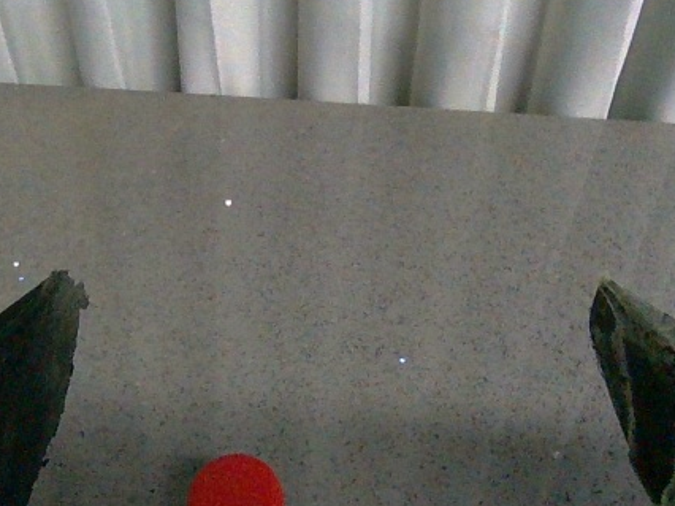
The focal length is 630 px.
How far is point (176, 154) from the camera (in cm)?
61.7
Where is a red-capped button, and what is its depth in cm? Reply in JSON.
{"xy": [236, 495], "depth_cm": 24.1}
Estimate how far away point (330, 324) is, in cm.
41.9
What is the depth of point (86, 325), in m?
0.418
